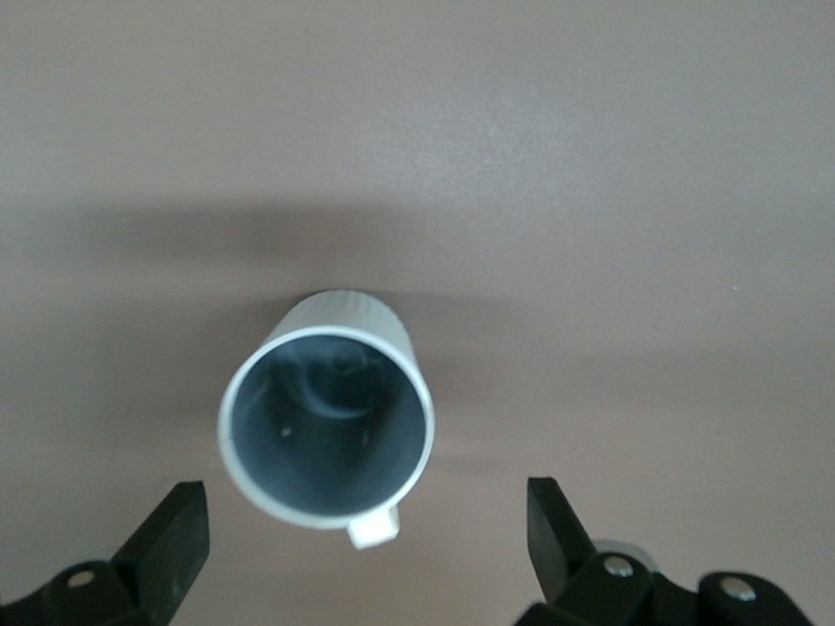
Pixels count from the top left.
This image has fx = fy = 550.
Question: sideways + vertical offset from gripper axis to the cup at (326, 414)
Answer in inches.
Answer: left 1.2 inches, down 0.9 inches

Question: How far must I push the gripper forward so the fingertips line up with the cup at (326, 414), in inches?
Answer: about 5.1 inches

